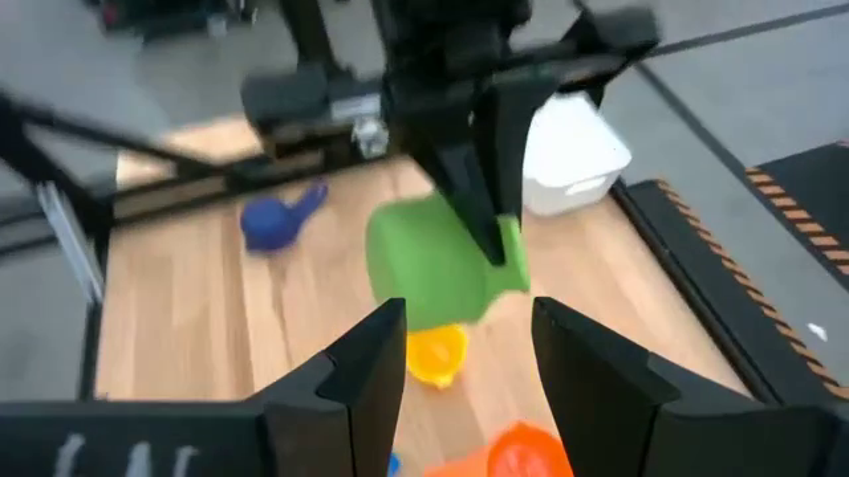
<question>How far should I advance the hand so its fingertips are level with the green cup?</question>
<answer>3.8 in ahead.</answer>
